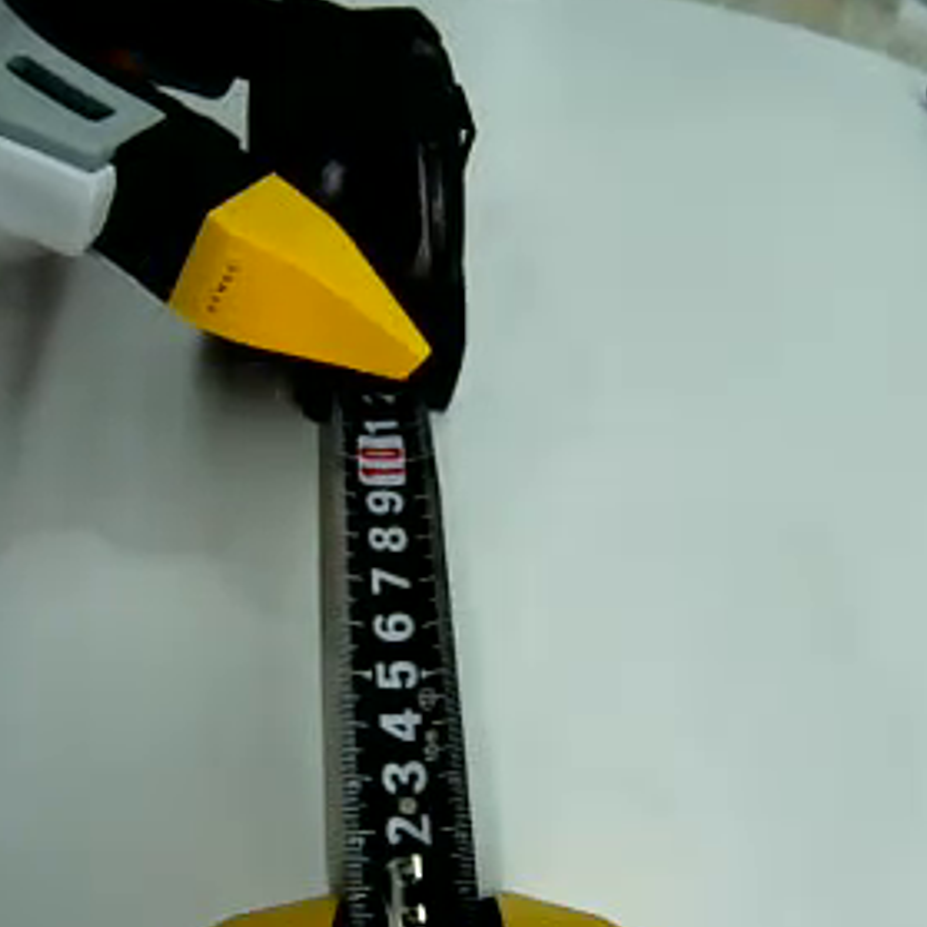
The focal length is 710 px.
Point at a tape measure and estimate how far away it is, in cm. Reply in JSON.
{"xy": [403, 832], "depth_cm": 11.0}
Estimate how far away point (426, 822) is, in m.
0.11
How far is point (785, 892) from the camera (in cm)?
12.7
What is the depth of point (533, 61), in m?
0.28
